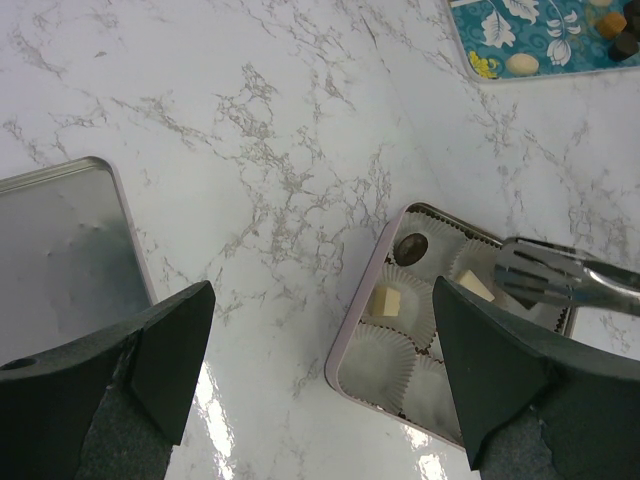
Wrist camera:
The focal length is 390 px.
Operator: Camera-to-silver metal lid @ (60, 250) range? Tell me briefly.
Robot: It's 13.8 inches away.
Operator: Judging from the image, how far is the silver metal lid @ (60, 250) from the spot at (16, 103)? Tell me briefly.
Robot: Straight line: 6.2 inches.
Operator: depth from camera for the spot at (31, 309)
Tell me briefly.
Robot: Around 13.2 inches.
Operator: What depth would a depth sensor at the camera report for the spot at (215, 265)? Tell me briefly.
Robot: That's 14.4 inches.
Operator: Say the depth of the spot at (96, 463). Tell me briefly.
Robot: Estimated at 3.0 inches.
Operator: Tell me if the spot at (16, 103) is beyond 30 inches from the camera.
Robot: nope
Operator: Depth reading at the spot at (619, 204)? Tell me briefly.
Robot: I'd say 17.6 inches.
